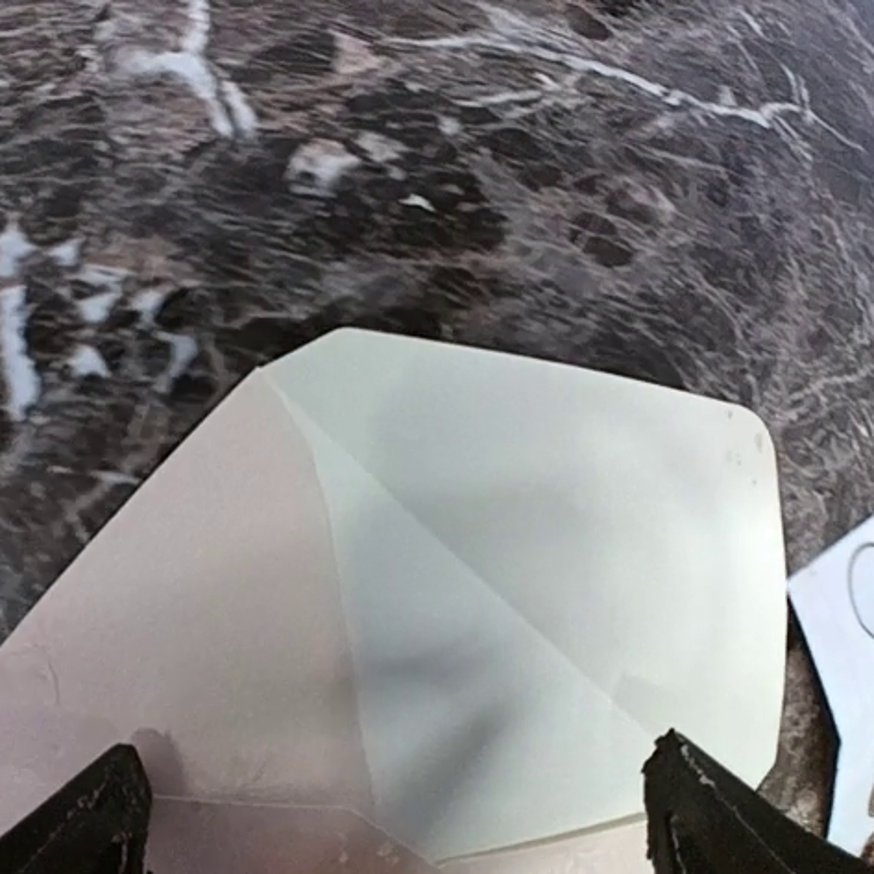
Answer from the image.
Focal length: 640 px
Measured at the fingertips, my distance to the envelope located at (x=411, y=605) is 3.3 centimetres.
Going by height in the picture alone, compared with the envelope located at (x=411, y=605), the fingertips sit lower.
